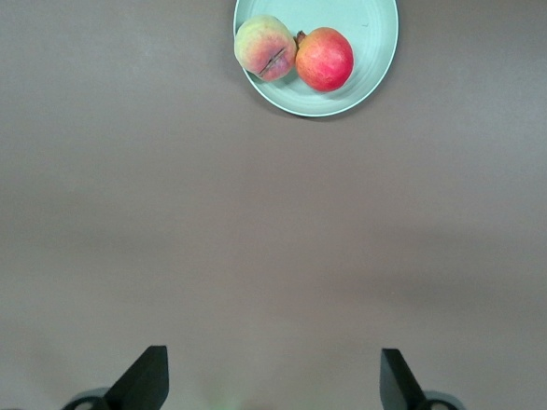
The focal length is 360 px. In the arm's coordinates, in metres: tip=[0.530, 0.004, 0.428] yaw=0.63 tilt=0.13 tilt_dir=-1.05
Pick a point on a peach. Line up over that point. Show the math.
Peach: at (264, 42)
Going straight down, the gripper lands at: (295, 198)
Offset right in the image ~ -0.035 m
Offset up in the image ~ 0.215 m
Image right, in the arm's axes = (cos(yaw), sin(yaw)) = (cos(0.63), sin(0.63)) = (0.808, 0.589)
Image up, in the arm's axes = (-sin(yaw), cos(yaw)) = (-0.589, 0.808)
Move = offset right * image right + offset up * image up = -0.035 * (0.808, 0.589) + 0.215 * (-0.589, 0.808) = (-0.155, 0.153) m
Goal = tip + move = (0.530, 0.004) + (-0.155, 0.153) = (0.375, 0.157) m
Length of the move = sqrt((-0.155)**2 + 0.153**2) = 0.218 m
Lined up already (within 0.02 m)? 0.218 >= 0.02, so no
